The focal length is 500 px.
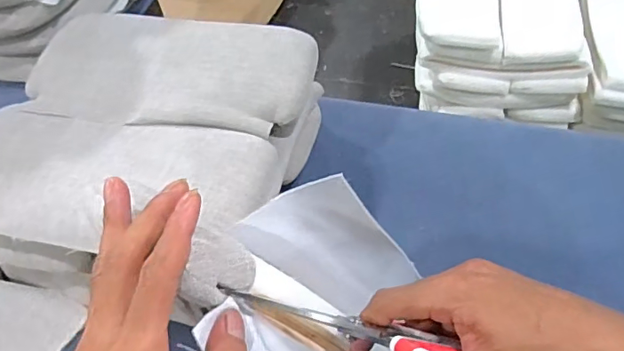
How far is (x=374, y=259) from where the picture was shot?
1.228 feet

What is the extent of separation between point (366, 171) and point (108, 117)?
41.3 cm

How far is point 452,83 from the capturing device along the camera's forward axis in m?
1.429

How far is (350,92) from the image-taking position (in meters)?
2.015

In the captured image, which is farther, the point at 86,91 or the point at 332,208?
the point at 86,91

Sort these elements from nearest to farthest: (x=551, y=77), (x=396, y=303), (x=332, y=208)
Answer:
(x=396, y=303) → (x=332, y=208) → (x=551, y=77)

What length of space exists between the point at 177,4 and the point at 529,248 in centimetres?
190.4

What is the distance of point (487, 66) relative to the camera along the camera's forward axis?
4.490 feet

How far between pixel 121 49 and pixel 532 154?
2.316 ft

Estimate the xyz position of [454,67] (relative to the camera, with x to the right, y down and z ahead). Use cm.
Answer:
(41.0, -30.6, 140.0)

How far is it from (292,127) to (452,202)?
0.297 metres

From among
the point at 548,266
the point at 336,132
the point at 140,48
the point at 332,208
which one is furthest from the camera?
the point at 336,132

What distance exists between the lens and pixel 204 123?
72.2 centimetres

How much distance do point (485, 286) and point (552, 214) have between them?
603 mm

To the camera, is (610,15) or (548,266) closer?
(548,266)

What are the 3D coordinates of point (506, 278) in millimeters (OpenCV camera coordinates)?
(110, 58, 271)

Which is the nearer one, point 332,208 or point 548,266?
point 332,208

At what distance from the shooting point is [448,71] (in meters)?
1.413

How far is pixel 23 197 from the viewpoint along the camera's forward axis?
65.6 cm

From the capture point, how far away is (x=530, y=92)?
4.512 ft

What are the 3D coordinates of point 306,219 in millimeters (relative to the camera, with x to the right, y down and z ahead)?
(-3, 30, 333)

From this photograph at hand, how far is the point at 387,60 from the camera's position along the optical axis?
6.929ft

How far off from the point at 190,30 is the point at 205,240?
62.3cm
